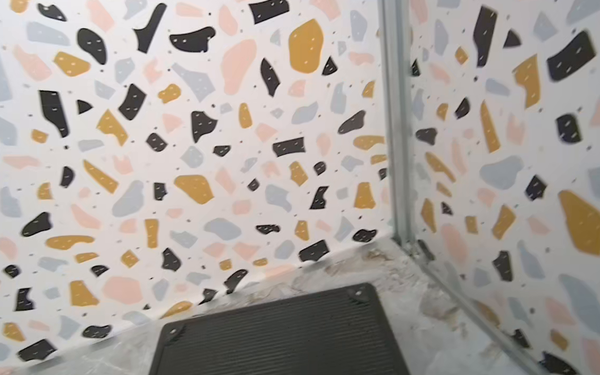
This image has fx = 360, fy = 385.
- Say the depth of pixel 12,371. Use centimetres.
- 53.1 centimetres
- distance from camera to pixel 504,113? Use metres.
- 0.418 metres
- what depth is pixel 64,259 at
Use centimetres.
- 51.2 centimetres
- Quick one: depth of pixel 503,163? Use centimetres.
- 43.6 centimetres
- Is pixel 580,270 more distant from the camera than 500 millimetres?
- no
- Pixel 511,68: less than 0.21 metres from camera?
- no
